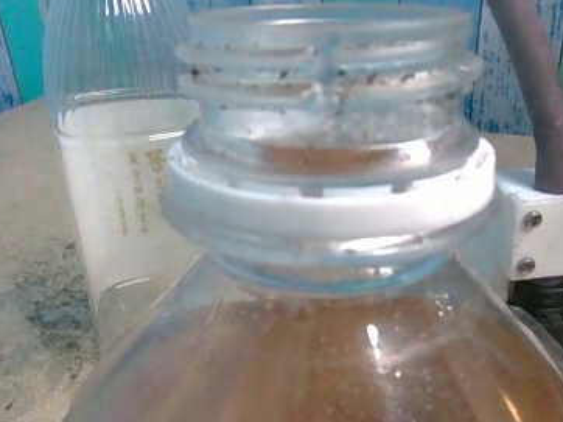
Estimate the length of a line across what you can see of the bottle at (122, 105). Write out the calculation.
Physical size ≈ 4.6 cm
Edges: (54, 113), (187, 99)
Size in the image = √((187 - 54)² + (113 - 99)²) = 134 px
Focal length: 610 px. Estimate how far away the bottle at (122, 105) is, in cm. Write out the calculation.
Distance = focal length · physical size / size in the image = 610 · 4.6 / 134 = 20.9 cm
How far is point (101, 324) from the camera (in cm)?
25.8
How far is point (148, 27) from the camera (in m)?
0.206
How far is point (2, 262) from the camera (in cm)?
37.4
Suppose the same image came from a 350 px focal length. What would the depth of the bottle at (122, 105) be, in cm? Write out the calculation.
Distance = focal length · physical size / size in the image = 350 · 4.6 / 134 = 12.0 cm
